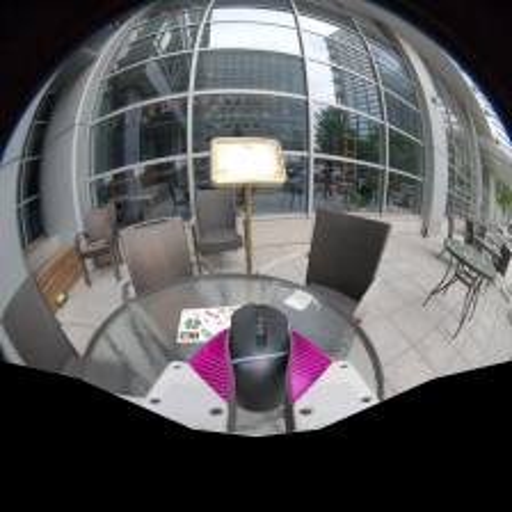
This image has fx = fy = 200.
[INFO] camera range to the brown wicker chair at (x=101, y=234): 232.3 centimetres
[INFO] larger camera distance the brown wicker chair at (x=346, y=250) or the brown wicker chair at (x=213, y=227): The brown wicker chair at (x=213, y=227)
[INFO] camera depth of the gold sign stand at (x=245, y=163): 109.0 centimetres
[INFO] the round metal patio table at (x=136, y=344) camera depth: 50.0 centimetres
